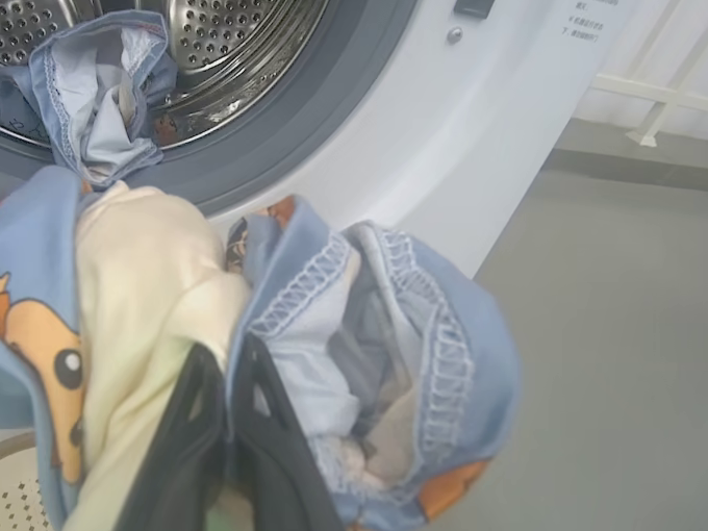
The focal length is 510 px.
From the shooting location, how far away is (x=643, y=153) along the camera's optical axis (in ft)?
5.52

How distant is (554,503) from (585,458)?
10.7 cm

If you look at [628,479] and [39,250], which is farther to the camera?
[628,479]

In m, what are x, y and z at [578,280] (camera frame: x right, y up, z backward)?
(0.439, -0.034, -1.137)

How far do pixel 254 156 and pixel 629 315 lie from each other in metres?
0.96

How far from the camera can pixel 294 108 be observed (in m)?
0.32

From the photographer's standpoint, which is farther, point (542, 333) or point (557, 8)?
point (542, 333)

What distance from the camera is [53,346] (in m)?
0.10

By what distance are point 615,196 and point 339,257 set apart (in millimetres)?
1643

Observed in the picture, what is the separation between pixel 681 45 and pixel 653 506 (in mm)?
1350

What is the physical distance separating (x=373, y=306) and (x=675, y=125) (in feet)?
6.28

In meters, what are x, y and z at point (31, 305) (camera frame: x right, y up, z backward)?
(-0.068, -0.008, -0.098)

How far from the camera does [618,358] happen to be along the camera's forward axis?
953 mm

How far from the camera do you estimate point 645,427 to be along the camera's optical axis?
824mm

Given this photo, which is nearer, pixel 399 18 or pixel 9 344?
pixel 9 344

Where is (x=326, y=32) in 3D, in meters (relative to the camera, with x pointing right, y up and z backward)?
(-0.017, 0.137, -0.314)

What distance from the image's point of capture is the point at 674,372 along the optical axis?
97.1 centimetres

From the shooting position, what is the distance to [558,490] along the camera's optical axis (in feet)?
2.20

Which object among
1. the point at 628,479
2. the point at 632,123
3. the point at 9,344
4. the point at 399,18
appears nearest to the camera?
the point at 9,344

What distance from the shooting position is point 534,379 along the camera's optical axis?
2.716 feet

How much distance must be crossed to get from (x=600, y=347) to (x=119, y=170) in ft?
2.88

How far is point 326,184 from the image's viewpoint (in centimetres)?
35.4

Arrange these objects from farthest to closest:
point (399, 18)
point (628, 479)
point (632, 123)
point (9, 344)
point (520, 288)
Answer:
point (632, 123) → point (520, 288) → point (628, 479) → point (399, 18) → point (9, 344)
